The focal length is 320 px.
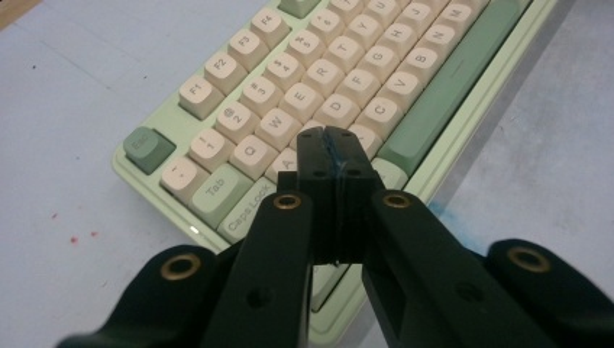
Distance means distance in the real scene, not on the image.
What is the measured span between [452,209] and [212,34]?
20.6 cm

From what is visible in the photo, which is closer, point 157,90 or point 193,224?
point 193,224

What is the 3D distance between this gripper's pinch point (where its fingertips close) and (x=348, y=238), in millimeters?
31

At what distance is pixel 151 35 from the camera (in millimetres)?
247

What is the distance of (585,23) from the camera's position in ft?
0.621

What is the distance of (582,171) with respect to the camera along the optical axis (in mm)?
152

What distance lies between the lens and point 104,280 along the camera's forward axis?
0.537ft

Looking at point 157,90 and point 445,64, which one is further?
point 157,90

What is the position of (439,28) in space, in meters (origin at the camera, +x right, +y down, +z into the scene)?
(0.070, -0.078, 0.166)

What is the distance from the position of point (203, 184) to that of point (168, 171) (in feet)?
0.059

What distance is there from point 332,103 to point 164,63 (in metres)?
0.148

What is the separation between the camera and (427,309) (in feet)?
0.175

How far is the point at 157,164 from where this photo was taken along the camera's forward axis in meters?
0.154

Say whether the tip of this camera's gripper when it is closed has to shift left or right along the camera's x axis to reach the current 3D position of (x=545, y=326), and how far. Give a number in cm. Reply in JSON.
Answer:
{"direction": "right", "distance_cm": 3.5}

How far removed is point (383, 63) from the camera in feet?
0.526

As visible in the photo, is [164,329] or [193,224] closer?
[164,329]

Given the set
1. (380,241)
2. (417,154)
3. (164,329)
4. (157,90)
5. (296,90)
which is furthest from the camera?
(157,90)

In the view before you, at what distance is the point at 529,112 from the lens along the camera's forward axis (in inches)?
6.66

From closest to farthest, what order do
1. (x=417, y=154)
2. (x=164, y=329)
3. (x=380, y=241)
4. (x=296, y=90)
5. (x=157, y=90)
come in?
(x=164, y=329) < (x=380, y=241) < (x=417, y=154) < (x=296, y=90) < (x=157, y=90)

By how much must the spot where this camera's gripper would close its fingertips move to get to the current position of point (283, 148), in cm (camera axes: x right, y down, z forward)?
(-1.6, -0.8, 4.4)

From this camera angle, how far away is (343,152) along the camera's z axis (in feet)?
0.313

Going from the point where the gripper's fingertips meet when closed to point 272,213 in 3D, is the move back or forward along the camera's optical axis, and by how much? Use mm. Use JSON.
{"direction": "back", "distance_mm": 34}

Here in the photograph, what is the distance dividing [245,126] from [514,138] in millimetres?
140

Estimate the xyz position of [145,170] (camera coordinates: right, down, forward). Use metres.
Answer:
(-0.079, -0.002, 0.153)

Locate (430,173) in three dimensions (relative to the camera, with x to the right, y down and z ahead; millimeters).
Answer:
(56, -1, 141)

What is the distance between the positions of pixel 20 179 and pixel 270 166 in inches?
7.00

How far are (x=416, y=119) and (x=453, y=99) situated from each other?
20 mm
